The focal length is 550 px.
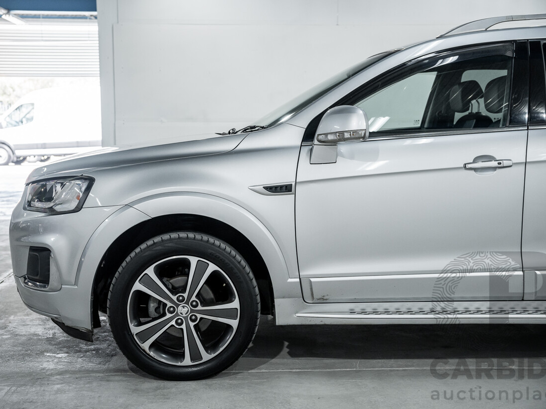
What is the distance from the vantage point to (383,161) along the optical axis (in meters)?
2.44

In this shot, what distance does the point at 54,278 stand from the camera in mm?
2481

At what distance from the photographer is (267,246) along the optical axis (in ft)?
8.08

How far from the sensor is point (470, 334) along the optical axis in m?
3.25

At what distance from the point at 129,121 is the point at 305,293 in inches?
161

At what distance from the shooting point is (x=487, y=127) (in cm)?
253

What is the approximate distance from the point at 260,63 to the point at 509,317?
4.21 meters

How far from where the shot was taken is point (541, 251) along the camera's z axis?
8.09ft

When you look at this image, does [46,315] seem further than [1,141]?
No

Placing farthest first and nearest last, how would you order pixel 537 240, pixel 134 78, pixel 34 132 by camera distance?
pixel 34 132
pixel 134 78
pixel 537 240

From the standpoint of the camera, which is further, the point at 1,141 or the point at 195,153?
the point at 1,141

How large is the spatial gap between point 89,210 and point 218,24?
13.1 feet

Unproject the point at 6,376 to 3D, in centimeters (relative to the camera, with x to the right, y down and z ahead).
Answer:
(-134, 86, 272)

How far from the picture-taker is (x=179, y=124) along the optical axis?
19.7 ft

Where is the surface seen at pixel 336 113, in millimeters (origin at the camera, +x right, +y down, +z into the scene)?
(275, -394, 2381)

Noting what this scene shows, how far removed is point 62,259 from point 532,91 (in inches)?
90.1

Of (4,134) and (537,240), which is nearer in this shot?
(537,240)

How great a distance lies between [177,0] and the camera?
5.86 m

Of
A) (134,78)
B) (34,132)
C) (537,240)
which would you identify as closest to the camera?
(537,240)

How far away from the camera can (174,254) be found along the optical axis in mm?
2478

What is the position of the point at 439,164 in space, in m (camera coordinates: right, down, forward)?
(0.74, -0.18, 2.44)

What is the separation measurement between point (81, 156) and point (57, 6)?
606 centimetres

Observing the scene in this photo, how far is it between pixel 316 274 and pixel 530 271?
3.14 feet
